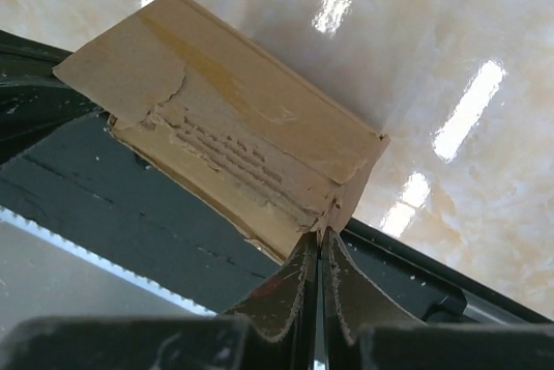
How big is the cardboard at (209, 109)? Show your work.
Physical span ≈ 11.5 cm
Opposite edges: (104, 33), (350, 213)
Span in pixels = √((350 - 104)² + (213 - 33)²) = 305 px
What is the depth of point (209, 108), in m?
0.142
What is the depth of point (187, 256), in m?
0.324
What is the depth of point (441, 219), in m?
0.296
